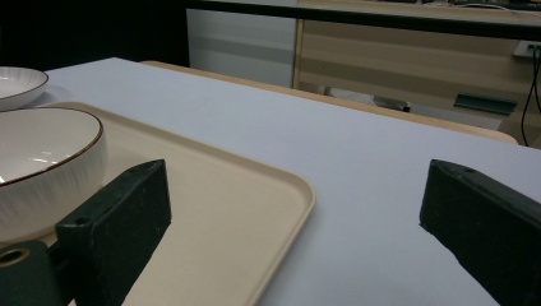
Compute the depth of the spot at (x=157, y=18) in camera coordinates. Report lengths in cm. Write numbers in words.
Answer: One hundred forty-five centimetres
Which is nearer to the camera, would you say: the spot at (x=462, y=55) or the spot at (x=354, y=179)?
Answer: The spot at (x=354, y=179)
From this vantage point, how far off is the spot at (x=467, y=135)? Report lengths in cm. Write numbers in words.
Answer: Thirty-six centimetres
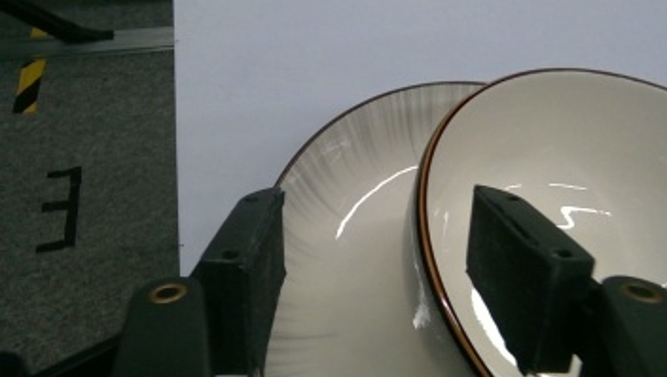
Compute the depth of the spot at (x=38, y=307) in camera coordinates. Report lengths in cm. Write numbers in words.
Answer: Seventy centimetres
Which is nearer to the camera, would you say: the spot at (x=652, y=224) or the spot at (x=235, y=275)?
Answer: The spot at (x=235, y=275)
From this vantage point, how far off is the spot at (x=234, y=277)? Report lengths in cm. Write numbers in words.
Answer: Seven centimetres
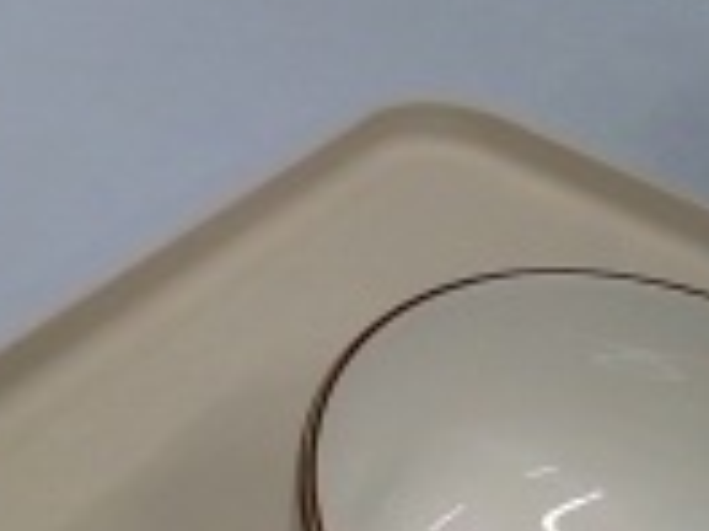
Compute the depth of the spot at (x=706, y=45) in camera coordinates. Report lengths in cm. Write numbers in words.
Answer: Forty-eight centimetres
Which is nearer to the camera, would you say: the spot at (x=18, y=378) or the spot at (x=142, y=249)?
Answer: The spot at (x=18, y=378)
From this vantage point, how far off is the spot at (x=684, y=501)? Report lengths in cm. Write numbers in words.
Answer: Twenty-two centimetres
